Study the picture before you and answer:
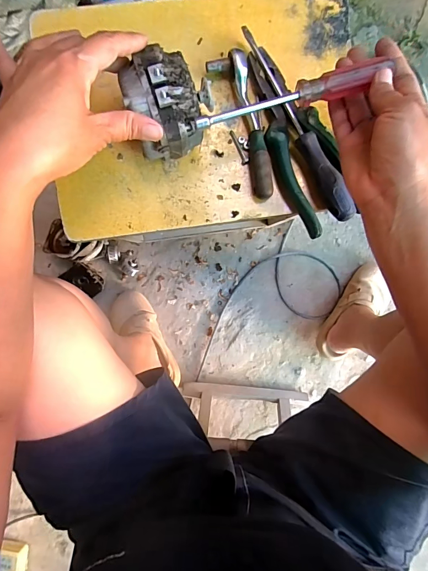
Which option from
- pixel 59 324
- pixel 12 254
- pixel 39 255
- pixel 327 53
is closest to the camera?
pixel 12 254

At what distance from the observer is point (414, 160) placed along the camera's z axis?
0.842ft

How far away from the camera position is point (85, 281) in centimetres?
79.3

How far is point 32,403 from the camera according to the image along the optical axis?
1.048ft

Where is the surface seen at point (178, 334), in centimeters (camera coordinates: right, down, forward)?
(-8.1, 11.5, 81.1)

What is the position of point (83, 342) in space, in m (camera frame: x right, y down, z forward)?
(-0.134, 0.059, 0.358)

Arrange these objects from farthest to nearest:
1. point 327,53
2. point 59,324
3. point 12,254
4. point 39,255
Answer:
1. point 39,255
2. point 327,53
3. point 59,324
4. point 12,254

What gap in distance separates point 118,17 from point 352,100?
25.3cm

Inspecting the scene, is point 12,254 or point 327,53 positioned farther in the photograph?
point 327,53

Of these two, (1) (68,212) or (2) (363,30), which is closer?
(1) (68,212)

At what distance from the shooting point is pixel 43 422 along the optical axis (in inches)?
12.82

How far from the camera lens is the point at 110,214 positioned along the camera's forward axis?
1.238 ft

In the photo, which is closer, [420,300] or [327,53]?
[420,300]

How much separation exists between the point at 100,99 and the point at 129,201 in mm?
110

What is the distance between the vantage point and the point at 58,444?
0.337 m

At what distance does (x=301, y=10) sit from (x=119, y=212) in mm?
289

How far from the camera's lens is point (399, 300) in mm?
297

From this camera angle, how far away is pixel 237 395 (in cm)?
82.0

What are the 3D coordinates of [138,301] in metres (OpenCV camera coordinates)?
(-0.169, 0.035, 0.779)

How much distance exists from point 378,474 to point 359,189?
0.289 m

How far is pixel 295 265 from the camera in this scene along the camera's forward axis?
837 millimetres

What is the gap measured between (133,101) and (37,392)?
0.273m

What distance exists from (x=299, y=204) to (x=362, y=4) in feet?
2.586
